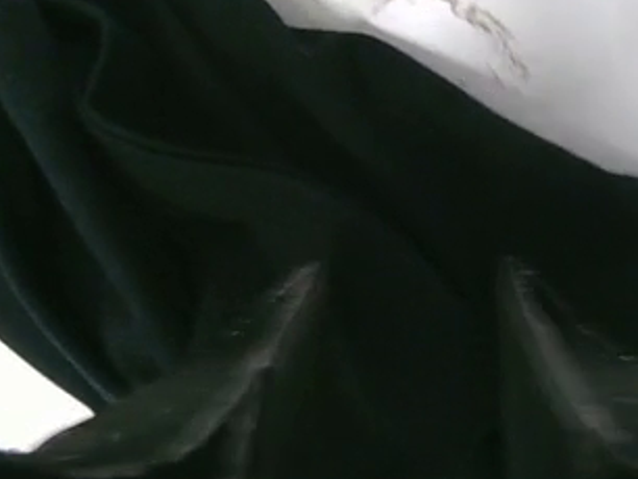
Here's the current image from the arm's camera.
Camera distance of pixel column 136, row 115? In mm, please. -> ~170 millimetres
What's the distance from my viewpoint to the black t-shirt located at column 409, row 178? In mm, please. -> ~150 millimetres
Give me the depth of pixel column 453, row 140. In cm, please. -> ~14.5 centimetres
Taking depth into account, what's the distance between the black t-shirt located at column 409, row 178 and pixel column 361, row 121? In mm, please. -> ~14 millimetres
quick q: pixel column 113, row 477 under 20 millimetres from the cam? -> no
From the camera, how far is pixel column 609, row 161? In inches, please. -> ~5.2 inches
